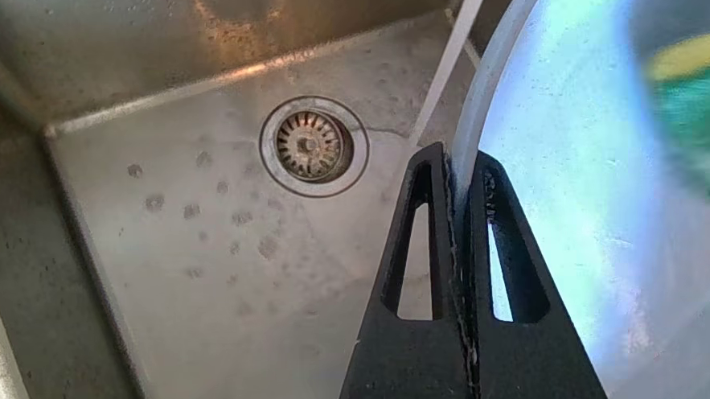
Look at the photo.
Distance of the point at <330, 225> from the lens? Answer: approx. 0.563 metres
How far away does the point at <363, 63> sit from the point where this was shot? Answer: approx. 0.641 metres
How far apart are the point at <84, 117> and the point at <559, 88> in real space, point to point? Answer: approx. 0.510 metres
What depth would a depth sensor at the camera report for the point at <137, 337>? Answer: approx. 0.490 metres
